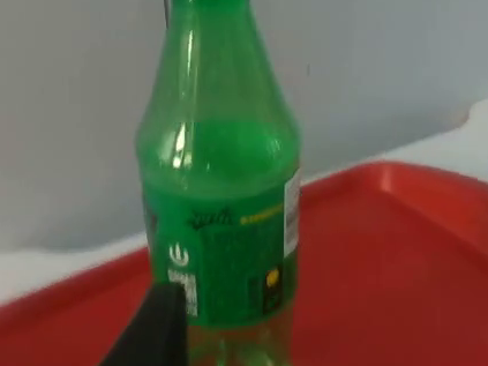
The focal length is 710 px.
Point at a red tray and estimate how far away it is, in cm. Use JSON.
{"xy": [435, 290], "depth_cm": 42.1}
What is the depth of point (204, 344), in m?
0.283
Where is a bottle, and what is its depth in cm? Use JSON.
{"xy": [217, 136], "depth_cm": 23.9}
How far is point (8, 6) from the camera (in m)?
0.399
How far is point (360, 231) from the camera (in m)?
0.474
